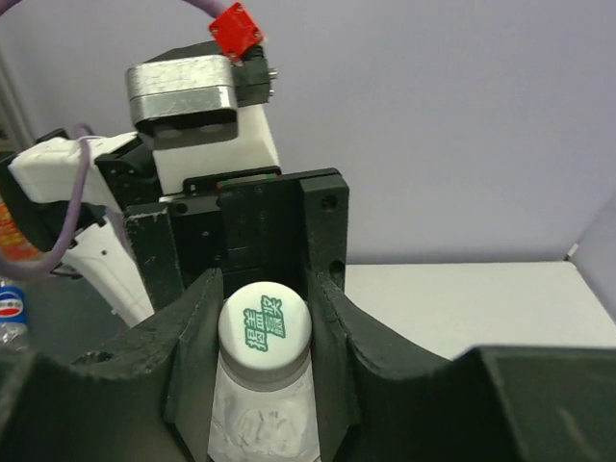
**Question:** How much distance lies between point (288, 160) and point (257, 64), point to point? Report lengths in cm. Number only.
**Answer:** 54.0

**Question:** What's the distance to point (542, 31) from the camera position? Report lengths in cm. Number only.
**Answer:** 59.6

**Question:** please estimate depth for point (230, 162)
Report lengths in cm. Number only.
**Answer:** 19.8

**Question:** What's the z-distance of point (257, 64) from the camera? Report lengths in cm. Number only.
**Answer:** 16.4

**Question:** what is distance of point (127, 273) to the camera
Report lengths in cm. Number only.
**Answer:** 51.0

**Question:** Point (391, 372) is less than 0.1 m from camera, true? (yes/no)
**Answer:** Yes

